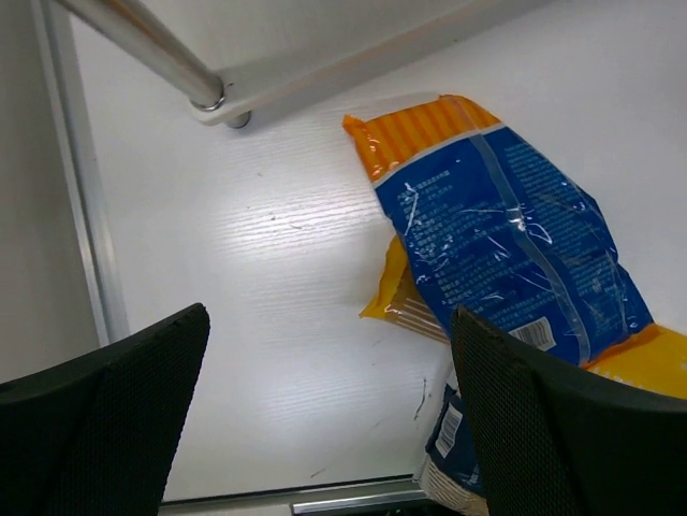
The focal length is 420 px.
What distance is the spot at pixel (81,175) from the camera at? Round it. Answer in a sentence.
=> Looking through the camera, the spot at pixel (81,175) is about 0.41 m away.
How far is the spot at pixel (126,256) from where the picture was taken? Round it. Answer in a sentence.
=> The z-distance from the camera to the spot at pixel (126,256) is 0.40 m.
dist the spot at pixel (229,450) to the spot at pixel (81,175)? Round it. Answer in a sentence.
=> The distance of the spot at pixel (229,450) from the spot at pixel (81,175) is about 0.30 m.
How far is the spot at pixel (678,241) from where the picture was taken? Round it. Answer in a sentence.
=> In camera coordinates, the spot at pixel (678,241) has a depth of 0.36 m.
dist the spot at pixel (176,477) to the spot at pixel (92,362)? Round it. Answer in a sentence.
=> The distance from the spot at pixel (176,477) to the spot at pixel (92,362) is 0.39 m.
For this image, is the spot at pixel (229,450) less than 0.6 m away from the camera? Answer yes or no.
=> yes
